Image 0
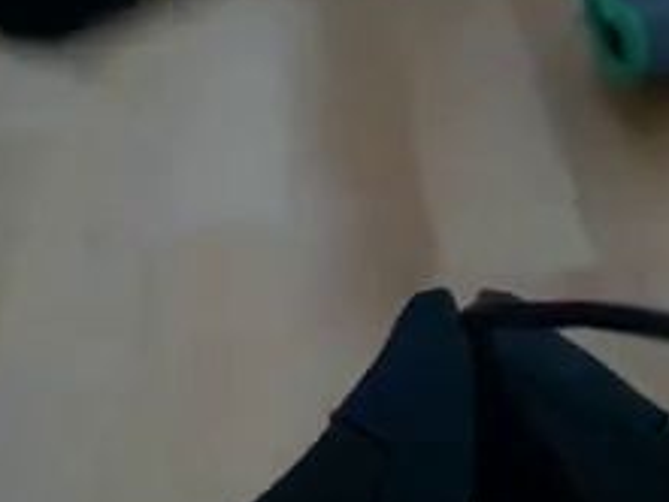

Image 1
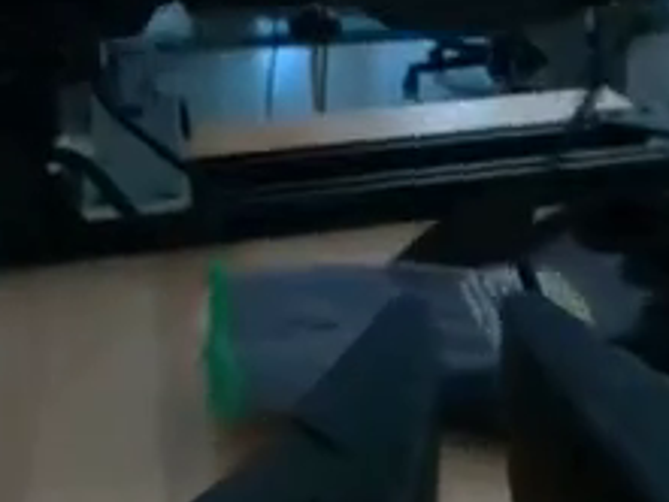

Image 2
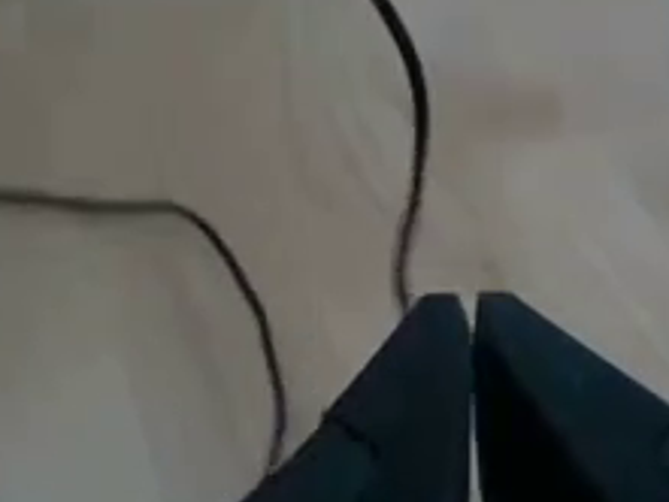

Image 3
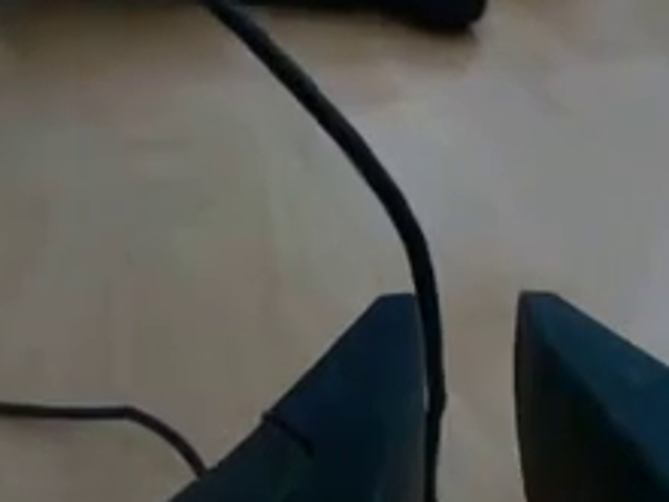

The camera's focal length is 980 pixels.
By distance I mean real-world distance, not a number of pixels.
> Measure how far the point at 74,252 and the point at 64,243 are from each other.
About 4 mm
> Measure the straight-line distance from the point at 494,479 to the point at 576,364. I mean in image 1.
About 243 mm
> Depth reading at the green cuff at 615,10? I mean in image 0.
About 303 mm
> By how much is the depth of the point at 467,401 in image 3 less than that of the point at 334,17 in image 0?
184 mm
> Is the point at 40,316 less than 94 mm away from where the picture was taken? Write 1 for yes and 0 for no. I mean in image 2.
0
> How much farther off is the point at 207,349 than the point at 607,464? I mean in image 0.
About 203 mm
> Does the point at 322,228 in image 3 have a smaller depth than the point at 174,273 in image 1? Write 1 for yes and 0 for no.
1
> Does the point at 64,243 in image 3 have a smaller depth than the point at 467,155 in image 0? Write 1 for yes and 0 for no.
1
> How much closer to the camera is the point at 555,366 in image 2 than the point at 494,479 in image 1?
234 mm
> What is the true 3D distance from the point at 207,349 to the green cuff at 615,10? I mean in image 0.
About 164 mm
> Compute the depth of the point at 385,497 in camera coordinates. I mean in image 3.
About 65 mm
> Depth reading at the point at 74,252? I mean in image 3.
About 235 mm
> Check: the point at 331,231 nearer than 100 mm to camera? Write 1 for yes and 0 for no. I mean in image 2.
0
